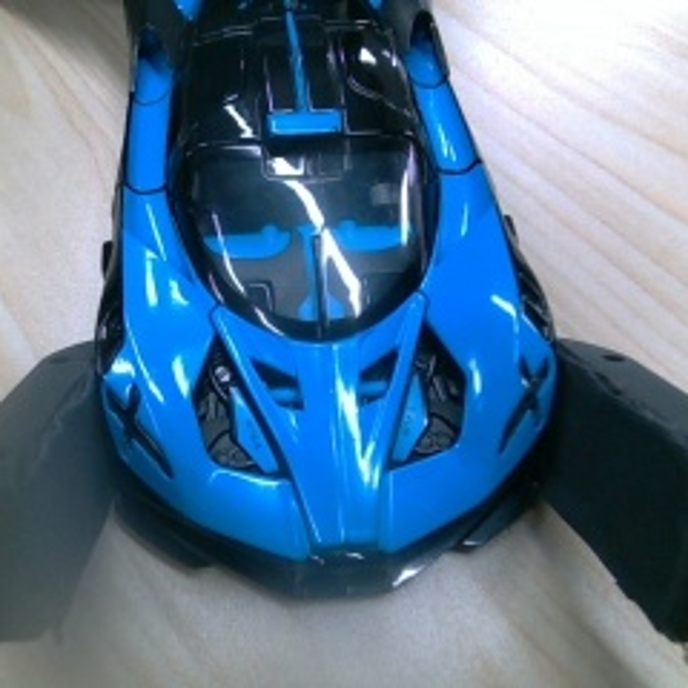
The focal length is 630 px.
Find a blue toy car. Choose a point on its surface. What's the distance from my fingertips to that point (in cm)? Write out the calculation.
Where the fingertips would meet: at (320, 379), depth ≈ 11.2 cm
Blue toy car: at (325, 336), depth ≈ 8.5 cm
Forward = object depth − fingertip depth = 8.5 − 11.2 = -2.7 cm
Right of the fingertips ≈ -0.1 cm
Down from the fingertips ≈ -0.7 cm
Distance = √(forward² + right² + down²) = √((-2.7)² + (-0.1)² + (-0.7)²) = 2.8 cm
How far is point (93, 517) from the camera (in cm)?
8.0
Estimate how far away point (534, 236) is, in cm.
13.0
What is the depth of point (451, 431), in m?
0.077
